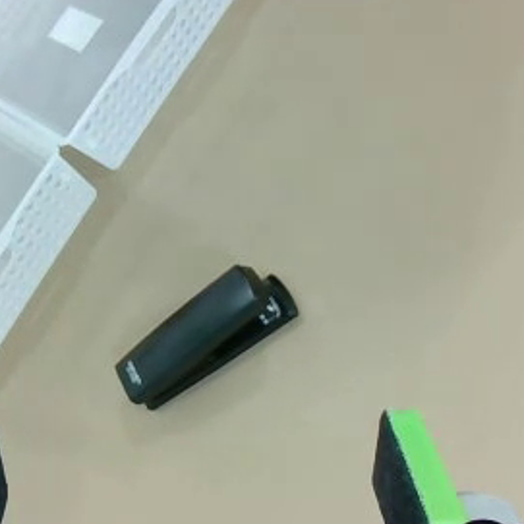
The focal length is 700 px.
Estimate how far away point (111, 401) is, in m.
0.48
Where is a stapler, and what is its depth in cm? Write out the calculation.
Position in the image: (205, 339)
Edge pixels: (125, 386), (280, 281)
Apparent span = √((280 - 125)² + (386 - 281)²) = 187 px
Actual span ≈ 11.9 cm
Distance = focal length × actual span / apparent span = 700 × 11.9 / 187 = 44.5 cm
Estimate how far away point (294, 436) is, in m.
0.42
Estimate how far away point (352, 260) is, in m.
0.44
